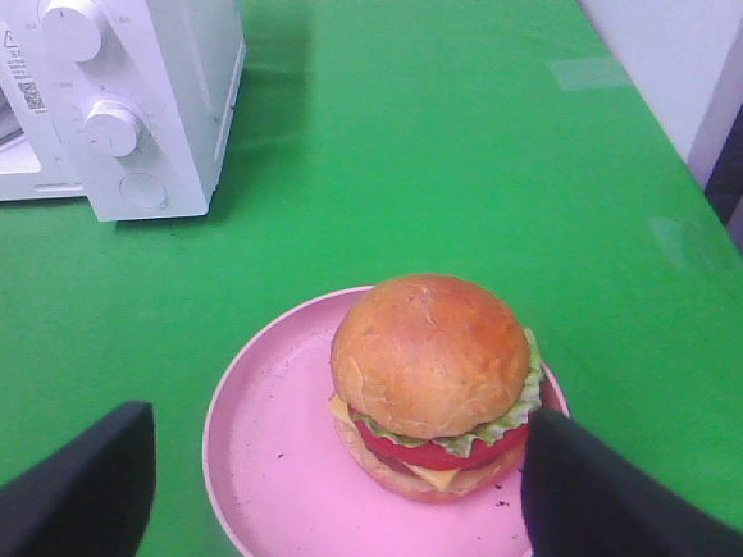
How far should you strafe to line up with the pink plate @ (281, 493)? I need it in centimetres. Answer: 3.4 cm to the left
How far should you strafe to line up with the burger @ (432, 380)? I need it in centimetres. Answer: 4.8 cm to the right
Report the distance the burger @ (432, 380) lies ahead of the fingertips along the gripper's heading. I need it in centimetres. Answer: 18.3 cm
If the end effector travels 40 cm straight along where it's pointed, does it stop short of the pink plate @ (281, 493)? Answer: no
